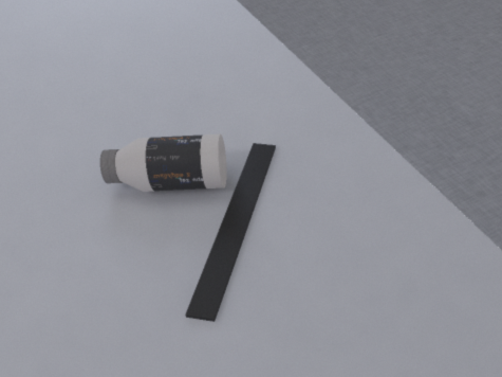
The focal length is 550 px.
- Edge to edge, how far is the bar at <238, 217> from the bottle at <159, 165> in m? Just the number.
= 0.009
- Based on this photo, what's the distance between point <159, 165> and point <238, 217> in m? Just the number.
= 0.080
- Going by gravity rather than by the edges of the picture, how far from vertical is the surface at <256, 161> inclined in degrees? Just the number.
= 90
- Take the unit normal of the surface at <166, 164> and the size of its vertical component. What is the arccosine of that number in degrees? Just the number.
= 51
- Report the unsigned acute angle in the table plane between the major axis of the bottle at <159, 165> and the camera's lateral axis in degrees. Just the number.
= 2
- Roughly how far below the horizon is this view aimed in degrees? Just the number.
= 43
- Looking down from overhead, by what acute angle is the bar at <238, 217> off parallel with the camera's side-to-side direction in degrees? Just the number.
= 75
